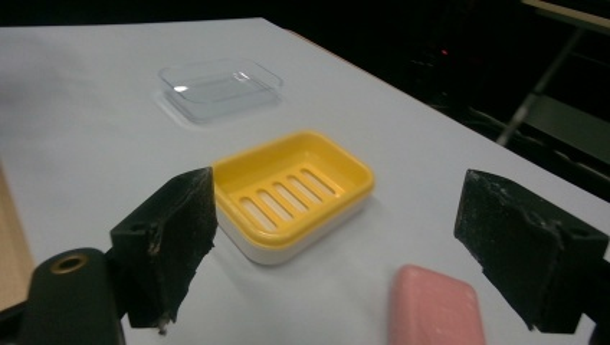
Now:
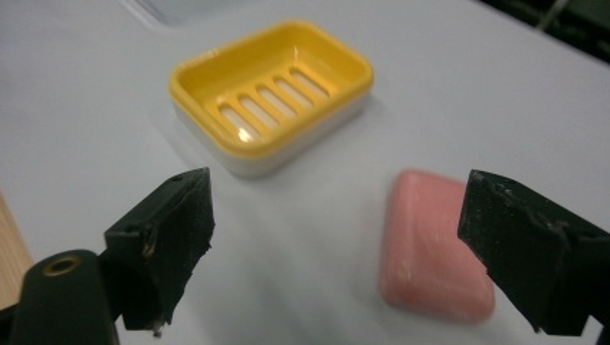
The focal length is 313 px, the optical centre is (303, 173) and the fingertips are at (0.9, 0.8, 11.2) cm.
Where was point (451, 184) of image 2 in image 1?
[447, 280]
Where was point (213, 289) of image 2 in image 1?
out of view
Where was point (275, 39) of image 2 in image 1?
[290, 144]
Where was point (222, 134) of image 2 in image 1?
[244, 222]
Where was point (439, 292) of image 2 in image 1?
out of view
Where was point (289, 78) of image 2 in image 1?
[301, 178]
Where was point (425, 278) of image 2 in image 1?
out of view
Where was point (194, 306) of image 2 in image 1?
out of view
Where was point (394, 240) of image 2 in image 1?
[400, 332]
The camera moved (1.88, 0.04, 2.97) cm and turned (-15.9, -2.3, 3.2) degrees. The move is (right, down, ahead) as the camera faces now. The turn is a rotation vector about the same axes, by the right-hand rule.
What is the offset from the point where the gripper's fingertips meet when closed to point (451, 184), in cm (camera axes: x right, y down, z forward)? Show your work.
Same point in image 1: (447, 280)
Lens distortion: small
With the camera's turn undone = (447, 280) rotated by (15.9, 2.3, -3.2) degrees = (458, 182)
Shift in x = 458 - 451 = 7 px, too small to triangulate
Depth ≈ 18.2 cm
Right of the camera = (x - centre x) · depth / focal length = (451 - 303) · 18.2 / 313 = 8.6 cm
Down from the camera = (y - centre y) · depth / focal length = (184 - 173) · 18.2 / 313 = 0.6 cm
Offset = (right, down, depth) - fingertips = (8.6, 0.6, 18.2) - (0.9, 0.8, 11.2) = (7.7, -0.2, 7.0) cm
Between the fingers? no
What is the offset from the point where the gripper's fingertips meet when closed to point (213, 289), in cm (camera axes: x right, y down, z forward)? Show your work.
Same point in image 1: out of view, so can't triangulate
Depth ≈ 16.4 cm
Right of the camera = (x - centre x) · depth / focal length = (213 - 303) · 16.4 / 313 = -4.7 cm
Down from the camera = (y - centre y) · depth / focal length = (289 - 173) · 16.4 / 313 = 6.1 cm
Offset = (right, down, depth) - fingertips = (-4.7, 6.1, 16.4) - (0.9, 0.8, 11.2) = (-5.6, 5.3, 5.2) cm
Between the fingers? no
